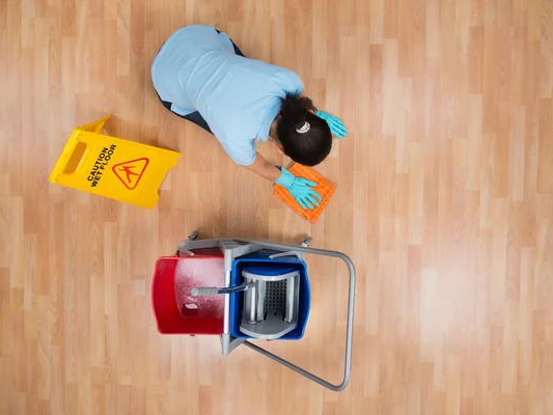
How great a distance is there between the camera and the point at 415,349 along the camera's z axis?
2.13m

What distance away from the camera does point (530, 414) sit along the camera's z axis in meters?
2.13

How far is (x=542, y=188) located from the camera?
2087mm

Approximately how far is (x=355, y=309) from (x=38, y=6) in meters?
2.00

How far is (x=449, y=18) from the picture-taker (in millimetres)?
2065

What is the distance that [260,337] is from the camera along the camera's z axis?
1.60 metres

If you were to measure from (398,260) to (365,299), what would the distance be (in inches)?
9.2

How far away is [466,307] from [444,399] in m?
0.45

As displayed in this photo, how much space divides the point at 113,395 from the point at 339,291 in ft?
3.85

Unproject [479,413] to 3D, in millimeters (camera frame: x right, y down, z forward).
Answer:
(947, 959, 2134)

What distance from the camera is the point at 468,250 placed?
6.90 ft

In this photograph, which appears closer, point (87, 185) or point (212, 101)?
point (212, 101)

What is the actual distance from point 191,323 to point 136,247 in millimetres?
526

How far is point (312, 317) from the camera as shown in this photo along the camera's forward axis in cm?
214

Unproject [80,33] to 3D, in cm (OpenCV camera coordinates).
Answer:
(-89, -79, 214)

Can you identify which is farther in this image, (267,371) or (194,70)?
(267,371)

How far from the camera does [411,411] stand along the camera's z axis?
2148 millimetres

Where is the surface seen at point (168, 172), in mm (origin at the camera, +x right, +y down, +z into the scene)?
(-494, -159, 2145)

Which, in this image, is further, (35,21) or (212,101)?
(35,21)

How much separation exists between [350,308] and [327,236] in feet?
1.77

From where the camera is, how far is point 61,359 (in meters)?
2.21
